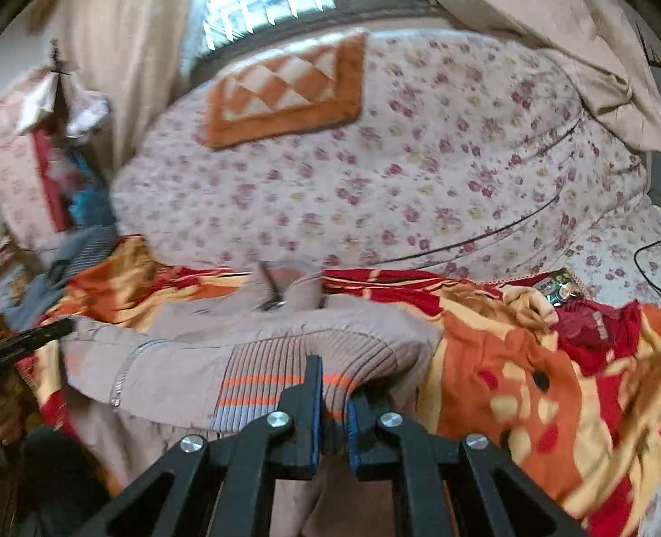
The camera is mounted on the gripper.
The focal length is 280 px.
1. What depth does the camera see the spot at (506,194) at? I need it in centimetres. Leave out the unit.
43.3
2. How much is the distance from the spot at (229,196) to the spot at (373,124)? I need it in centimetres. Leave out the unit.
36.0
3. What's the z-distance of the spot at (394,66) from the camera? I need it in centimetres. Leave out the unit.
44.8
